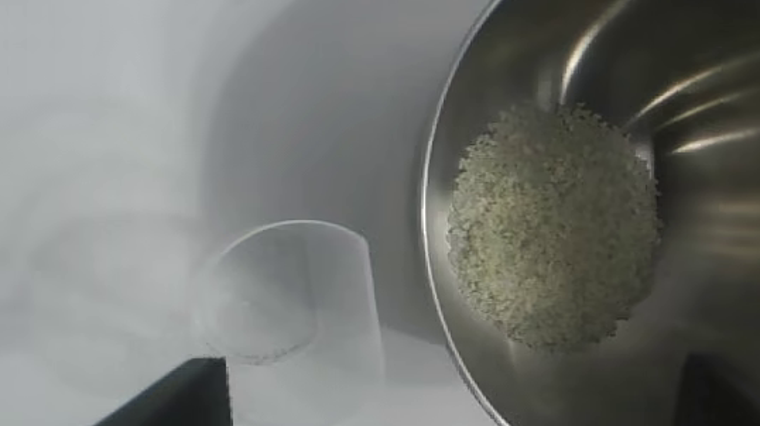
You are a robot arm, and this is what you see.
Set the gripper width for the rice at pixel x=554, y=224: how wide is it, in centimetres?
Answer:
~11.0 centimetres
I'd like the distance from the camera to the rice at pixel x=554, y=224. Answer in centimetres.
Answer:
~36.9 centimetres
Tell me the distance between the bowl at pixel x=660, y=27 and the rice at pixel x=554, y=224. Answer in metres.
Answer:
~0.106 metres
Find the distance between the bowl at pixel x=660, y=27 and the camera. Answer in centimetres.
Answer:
~32.1 centimetres
